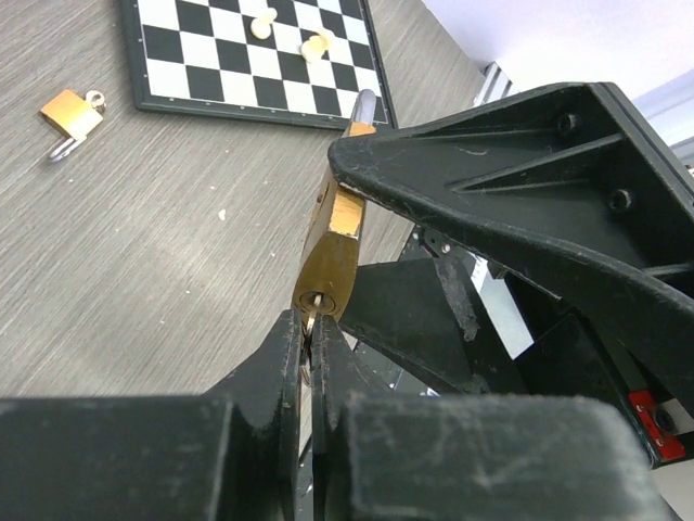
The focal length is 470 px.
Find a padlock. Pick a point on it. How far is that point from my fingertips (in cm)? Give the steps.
Where the fingertips would meet: at (302, 319), depth ~ 14.9 cm
Padlock: at (71, 113), depth ~ 38.3 cm
Forward = object depth - fingertip depth = 38.3 - 14.9 = 23.4 cm
Right of the fingertips ~ -19.5 cm
Down from the fingertips ~ -14.0 cm
Straight-line distance = sqrt(forward**2 + right**2 + down**2) = sqrt(23.4**2 + (-19.5)**2 + (-14.0)**2) = 33.5 cm
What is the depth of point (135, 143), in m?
0.419
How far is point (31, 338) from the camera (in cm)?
34.1
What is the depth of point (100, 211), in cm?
38.9
